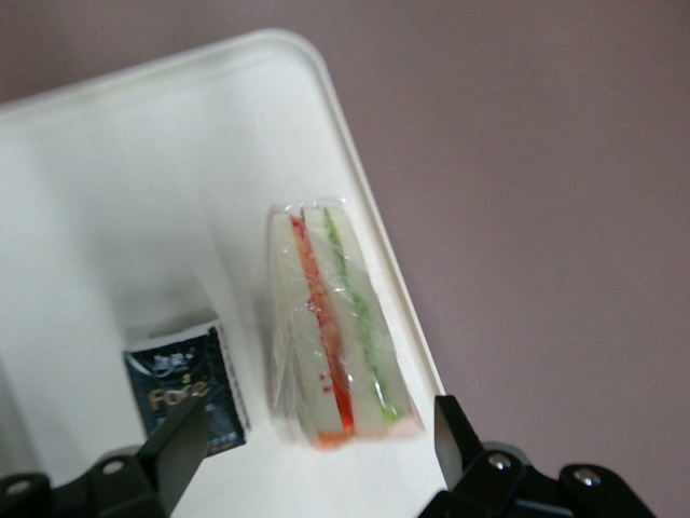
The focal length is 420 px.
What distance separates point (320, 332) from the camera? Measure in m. 0.248 metres
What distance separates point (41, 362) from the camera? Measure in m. 0.253 metres
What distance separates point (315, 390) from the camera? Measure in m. 0.243 metres
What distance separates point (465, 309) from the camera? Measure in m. 0.288 metres
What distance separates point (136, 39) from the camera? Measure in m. 0.269 metres
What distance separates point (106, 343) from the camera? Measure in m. 0.258 metres
